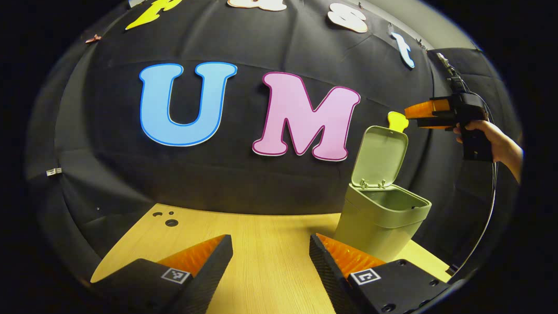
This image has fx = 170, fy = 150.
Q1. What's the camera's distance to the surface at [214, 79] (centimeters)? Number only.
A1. 40.9

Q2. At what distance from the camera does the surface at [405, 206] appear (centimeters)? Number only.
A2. 39.2

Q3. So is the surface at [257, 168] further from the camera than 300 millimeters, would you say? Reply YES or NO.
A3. YES

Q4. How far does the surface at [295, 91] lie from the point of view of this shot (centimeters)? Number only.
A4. 49.6

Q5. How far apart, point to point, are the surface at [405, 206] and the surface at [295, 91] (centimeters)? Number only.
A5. 54.6

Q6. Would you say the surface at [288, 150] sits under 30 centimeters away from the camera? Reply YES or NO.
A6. NO

